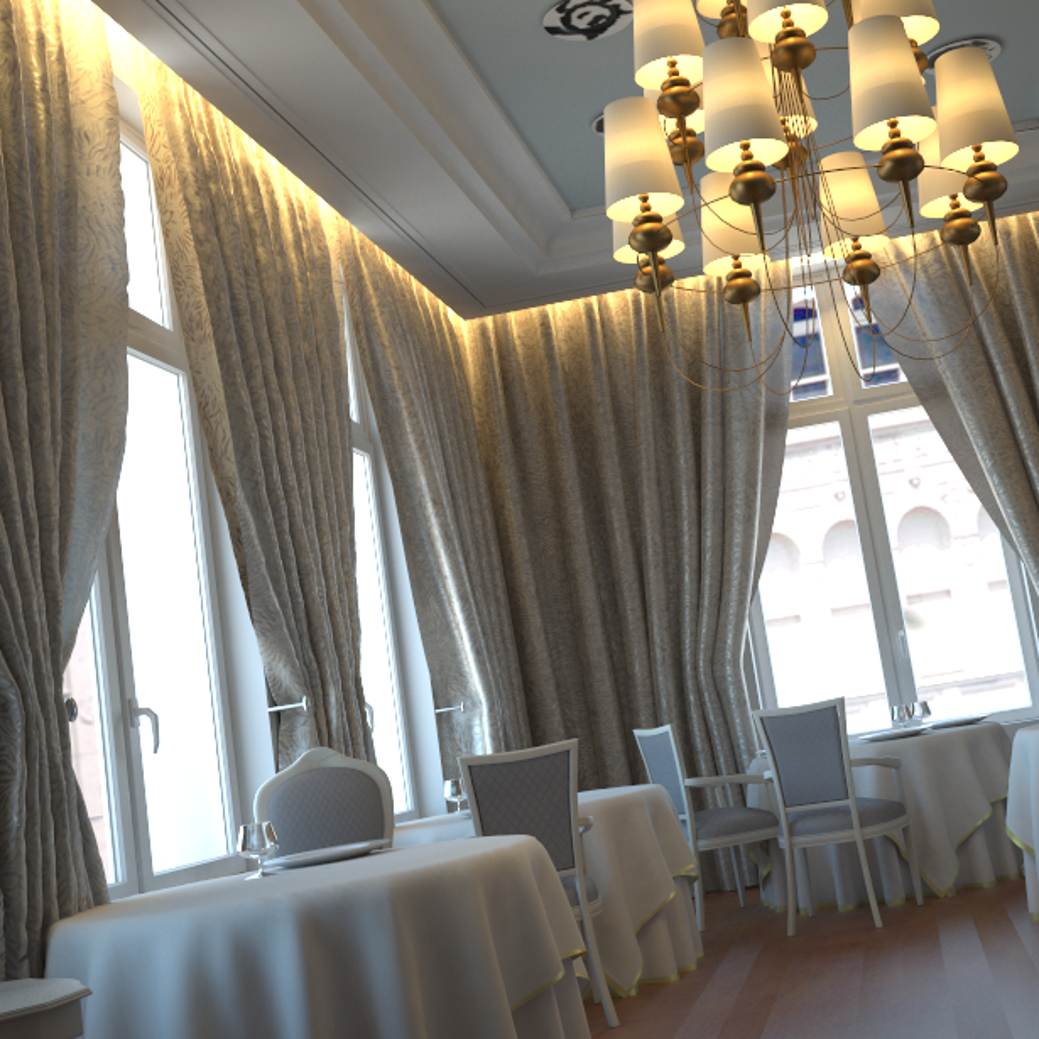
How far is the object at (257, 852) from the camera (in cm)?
472.1
